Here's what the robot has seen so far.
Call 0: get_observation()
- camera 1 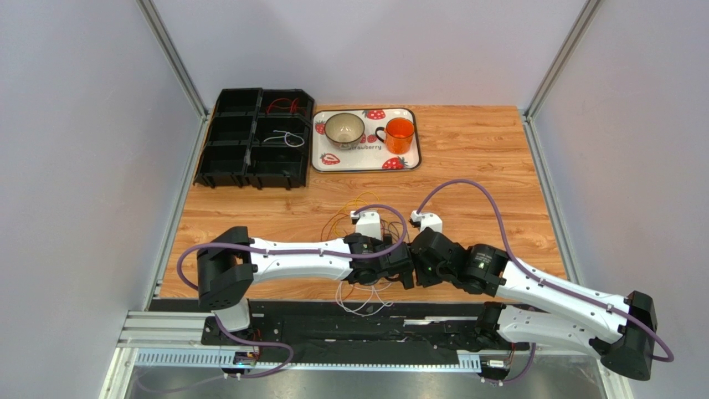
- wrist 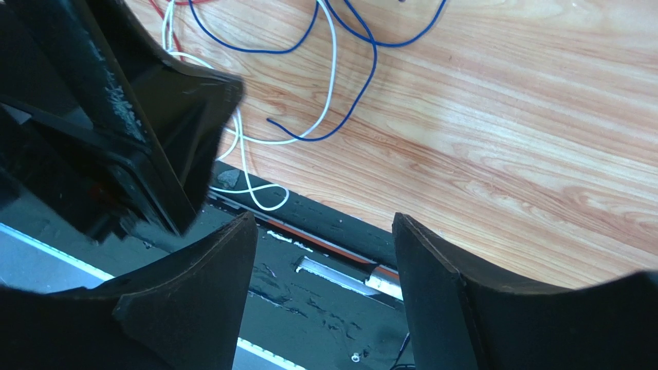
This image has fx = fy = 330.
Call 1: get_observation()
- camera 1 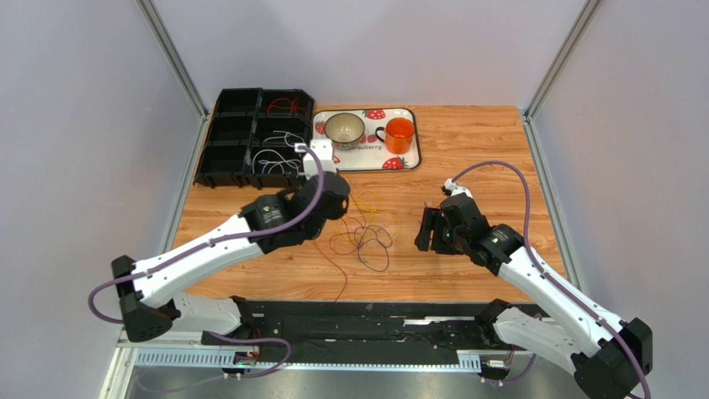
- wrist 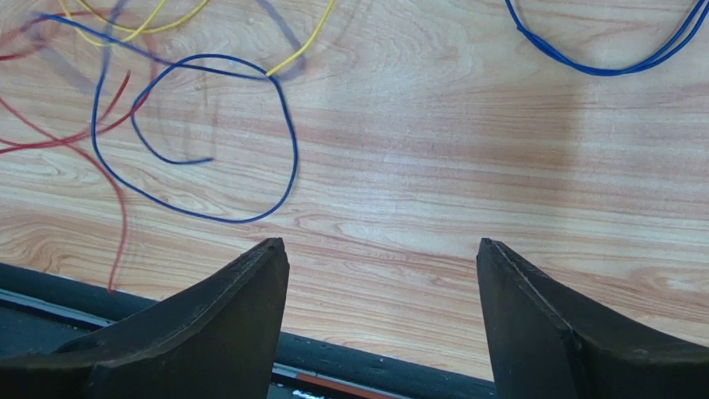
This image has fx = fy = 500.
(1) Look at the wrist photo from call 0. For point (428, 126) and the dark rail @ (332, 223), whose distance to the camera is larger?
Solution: dark rail @ (332, 223)
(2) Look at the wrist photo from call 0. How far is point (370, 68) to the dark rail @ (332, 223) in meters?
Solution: 0.126
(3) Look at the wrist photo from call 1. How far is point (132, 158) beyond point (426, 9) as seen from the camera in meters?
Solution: 0.089
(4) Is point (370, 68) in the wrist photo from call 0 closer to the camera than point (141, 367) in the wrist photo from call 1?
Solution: No.
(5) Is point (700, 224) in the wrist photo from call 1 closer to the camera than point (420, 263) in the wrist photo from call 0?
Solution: No.
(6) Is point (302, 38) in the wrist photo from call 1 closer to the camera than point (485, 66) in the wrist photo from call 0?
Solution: No.
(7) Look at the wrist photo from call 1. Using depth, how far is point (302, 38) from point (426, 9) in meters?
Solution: 0.066
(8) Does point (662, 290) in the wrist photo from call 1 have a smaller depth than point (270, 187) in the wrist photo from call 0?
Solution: Yes.
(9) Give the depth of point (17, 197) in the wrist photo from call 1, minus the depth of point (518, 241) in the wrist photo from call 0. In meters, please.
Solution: 0.143
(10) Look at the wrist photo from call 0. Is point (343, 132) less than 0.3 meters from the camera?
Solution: Yes.
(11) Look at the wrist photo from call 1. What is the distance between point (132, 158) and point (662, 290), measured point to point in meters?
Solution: 0.306
